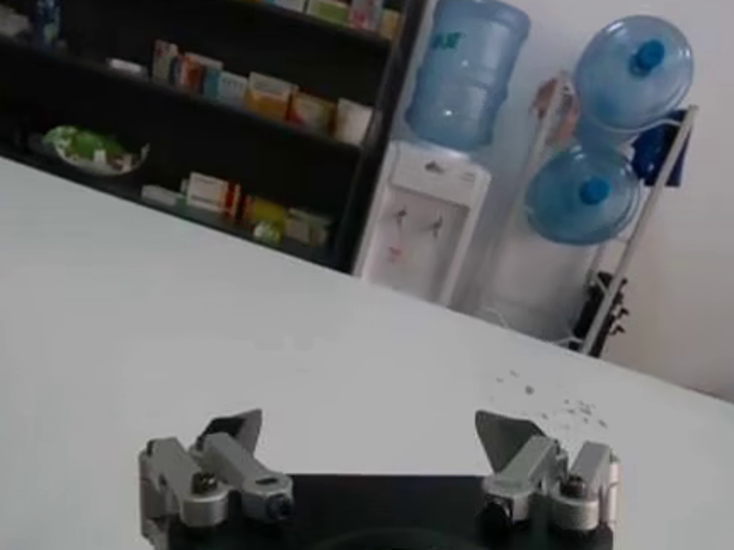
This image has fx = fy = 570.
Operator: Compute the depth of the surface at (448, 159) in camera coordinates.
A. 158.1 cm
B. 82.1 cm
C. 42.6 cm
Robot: A. 158.1 cm
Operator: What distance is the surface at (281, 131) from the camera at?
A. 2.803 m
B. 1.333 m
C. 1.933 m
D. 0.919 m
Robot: C. 1.933 m
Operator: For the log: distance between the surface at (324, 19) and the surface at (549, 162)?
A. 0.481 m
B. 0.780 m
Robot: B. 0.780 m
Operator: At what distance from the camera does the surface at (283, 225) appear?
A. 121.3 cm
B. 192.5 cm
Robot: B. 192.5 cm
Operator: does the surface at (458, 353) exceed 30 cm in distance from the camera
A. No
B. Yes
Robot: B. Yes
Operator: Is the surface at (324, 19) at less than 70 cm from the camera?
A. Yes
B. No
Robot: B. No
